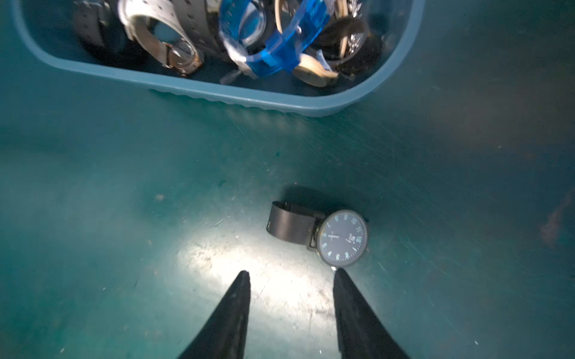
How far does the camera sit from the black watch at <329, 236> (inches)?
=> 5.6 inches.
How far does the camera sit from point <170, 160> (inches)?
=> 7.2 inches.
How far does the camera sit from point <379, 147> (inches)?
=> 6.3 inches.
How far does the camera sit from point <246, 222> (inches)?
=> 6.8 inches.
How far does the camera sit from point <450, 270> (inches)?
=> 5.9 inches.
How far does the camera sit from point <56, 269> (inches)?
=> 7.8 inches.
